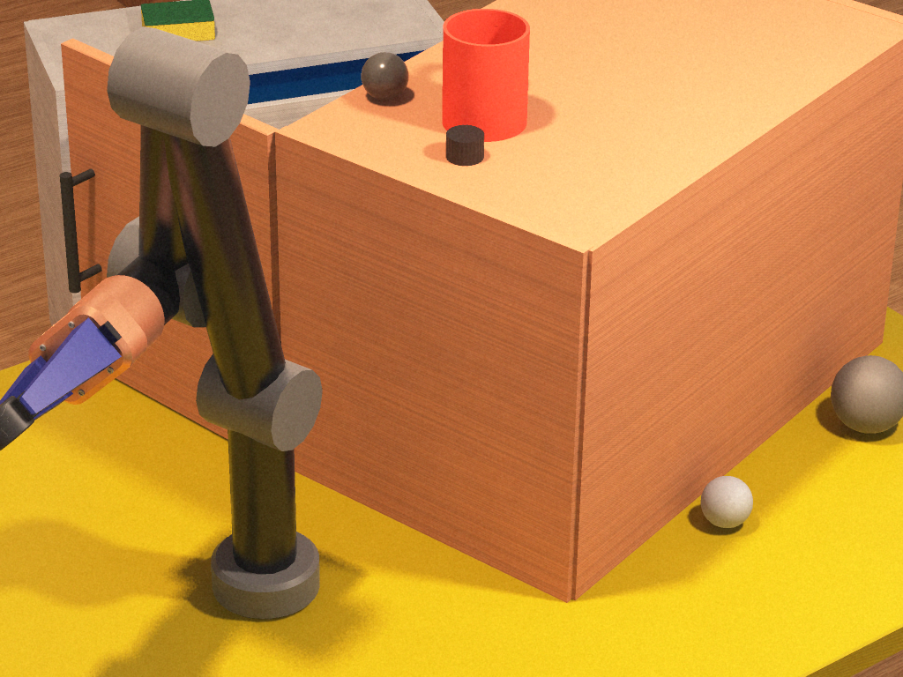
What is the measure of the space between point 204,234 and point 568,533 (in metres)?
0.417

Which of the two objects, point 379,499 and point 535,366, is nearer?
point 535,366

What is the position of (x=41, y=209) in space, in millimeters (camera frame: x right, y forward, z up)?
(-601, 3659, 189)

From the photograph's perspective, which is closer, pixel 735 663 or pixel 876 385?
pixel 735 663

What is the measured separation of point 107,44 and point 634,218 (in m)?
1.672

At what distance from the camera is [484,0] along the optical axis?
4754 millimetres

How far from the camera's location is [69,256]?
7.342 feet

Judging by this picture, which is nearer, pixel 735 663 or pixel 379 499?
pixel 735 663

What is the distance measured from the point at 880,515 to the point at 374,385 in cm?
45.8

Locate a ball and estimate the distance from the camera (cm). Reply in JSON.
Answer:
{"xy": [727, 502], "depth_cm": 212.4}

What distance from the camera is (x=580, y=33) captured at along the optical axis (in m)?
2.204

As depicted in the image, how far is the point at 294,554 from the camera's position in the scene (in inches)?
80.62

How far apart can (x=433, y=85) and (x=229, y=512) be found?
0.408 m

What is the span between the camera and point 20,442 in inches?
88.46

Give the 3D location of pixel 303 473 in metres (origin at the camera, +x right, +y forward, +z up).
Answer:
(-0.130, 2.208, -0.120)

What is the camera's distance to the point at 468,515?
2.093 metres

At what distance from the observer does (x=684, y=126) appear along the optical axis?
6.753ft

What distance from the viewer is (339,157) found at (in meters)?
2.005
